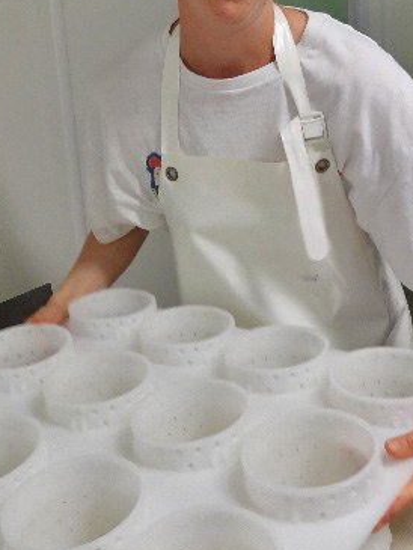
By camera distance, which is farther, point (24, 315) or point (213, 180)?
point (24, 315)

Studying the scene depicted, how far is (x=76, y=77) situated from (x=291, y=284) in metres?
0.93

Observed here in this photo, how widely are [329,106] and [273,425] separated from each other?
0.52 m

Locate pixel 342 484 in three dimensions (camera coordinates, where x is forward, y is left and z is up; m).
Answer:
(0.66, -0.13, -0.20)

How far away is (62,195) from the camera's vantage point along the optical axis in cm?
174

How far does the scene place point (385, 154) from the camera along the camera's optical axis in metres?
1.00

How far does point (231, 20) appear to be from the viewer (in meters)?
0.97

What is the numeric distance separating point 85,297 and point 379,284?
54 centimetres

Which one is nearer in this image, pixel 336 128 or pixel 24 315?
pixel 336 128

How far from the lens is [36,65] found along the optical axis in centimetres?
159

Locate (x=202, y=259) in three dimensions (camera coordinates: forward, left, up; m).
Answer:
(1.22, 0.01, 0.03)

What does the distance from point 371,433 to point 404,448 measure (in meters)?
0.04

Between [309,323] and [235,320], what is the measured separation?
14cm

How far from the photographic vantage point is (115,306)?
1.21 meters

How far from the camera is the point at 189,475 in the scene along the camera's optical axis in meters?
0.76

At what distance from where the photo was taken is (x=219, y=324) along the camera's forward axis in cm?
109

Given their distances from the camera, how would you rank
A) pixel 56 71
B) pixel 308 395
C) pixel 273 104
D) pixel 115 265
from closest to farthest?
pixel 308 395
pixel 273 104
pixel 115 265
pixel 56 71

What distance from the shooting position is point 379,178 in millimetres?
1023

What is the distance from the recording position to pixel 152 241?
7.13ft

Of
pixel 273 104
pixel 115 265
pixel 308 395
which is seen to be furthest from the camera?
pixel 115 265

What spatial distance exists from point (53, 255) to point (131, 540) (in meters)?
1.16

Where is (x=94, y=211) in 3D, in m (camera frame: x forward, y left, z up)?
(1.29, 0.22, 0.13)

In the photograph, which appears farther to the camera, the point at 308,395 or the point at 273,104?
the point at 273,104
